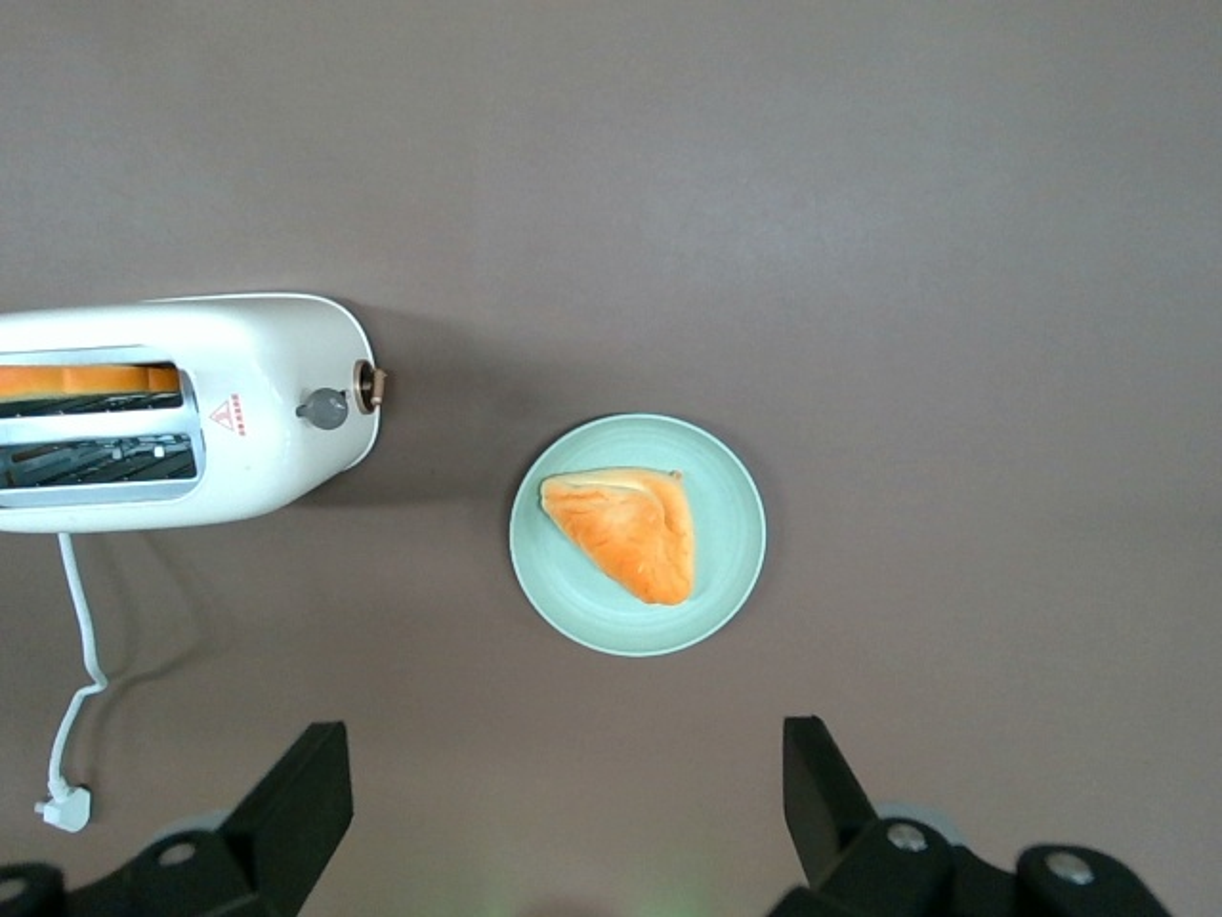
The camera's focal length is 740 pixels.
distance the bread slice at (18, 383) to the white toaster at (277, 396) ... 12 cm
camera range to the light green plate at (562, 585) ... 60 cm
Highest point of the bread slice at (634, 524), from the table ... 5 cm
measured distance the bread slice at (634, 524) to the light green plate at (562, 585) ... 9 cm
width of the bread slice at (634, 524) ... 10 cm
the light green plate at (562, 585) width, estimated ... 20 cm
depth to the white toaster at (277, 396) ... 42 cm
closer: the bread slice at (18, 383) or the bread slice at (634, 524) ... the bread slice at (18, 383)
